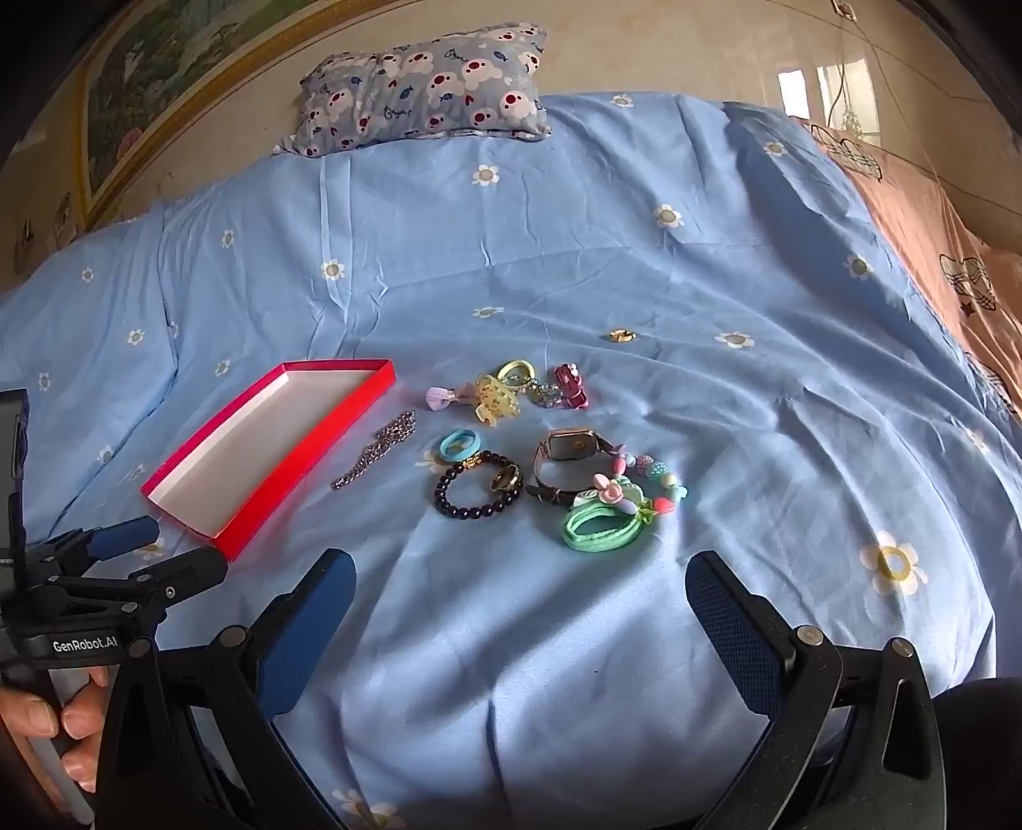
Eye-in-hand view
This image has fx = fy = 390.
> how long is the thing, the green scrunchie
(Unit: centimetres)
4.2
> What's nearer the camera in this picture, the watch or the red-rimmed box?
watch
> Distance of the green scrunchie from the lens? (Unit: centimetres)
19.8
